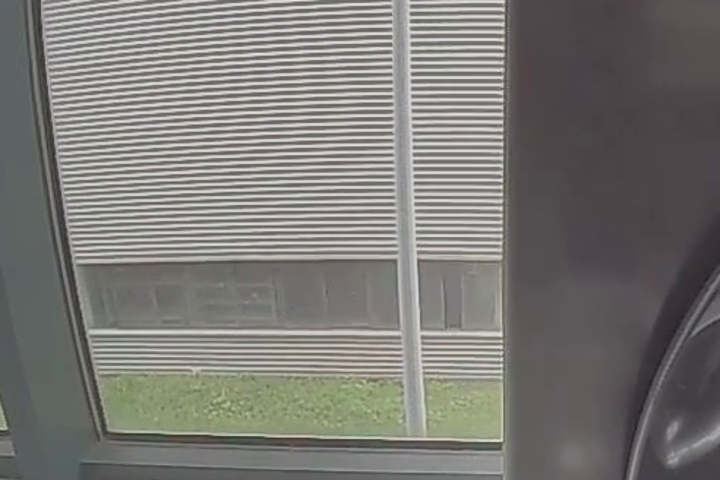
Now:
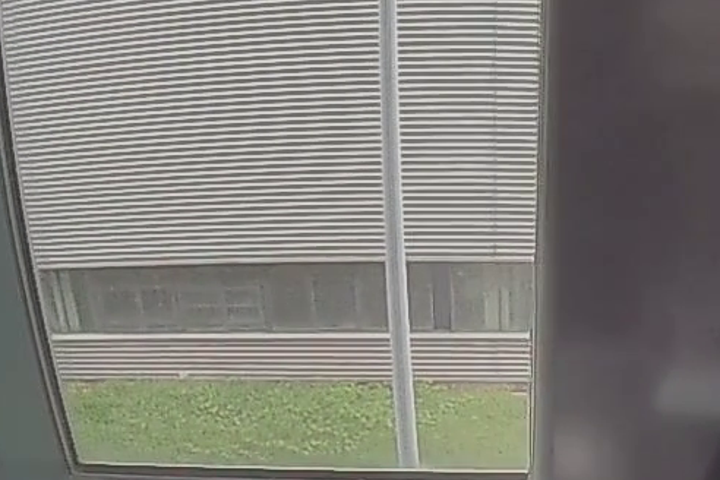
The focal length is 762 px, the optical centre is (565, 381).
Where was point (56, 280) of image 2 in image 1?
[78, 272]
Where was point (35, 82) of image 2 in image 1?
[66, 75]
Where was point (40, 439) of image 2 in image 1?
[73, 410]
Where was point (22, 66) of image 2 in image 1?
[57, 57]
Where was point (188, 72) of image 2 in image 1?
[215, 66]
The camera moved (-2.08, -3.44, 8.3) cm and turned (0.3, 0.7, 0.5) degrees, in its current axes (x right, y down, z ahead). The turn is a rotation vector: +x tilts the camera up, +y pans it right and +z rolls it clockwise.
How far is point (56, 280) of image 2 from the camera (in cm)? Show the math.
Same point in image 1: (78, 272)
Lens distortion: too large to triangulate
Depth by eye ≈ 99.4 cm
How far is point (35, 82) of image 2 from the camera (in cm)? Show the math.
Same point in image 1: (66, 75)
Lens distortion: too large to triangulate
Depth by eye ≈ 87.4 cm
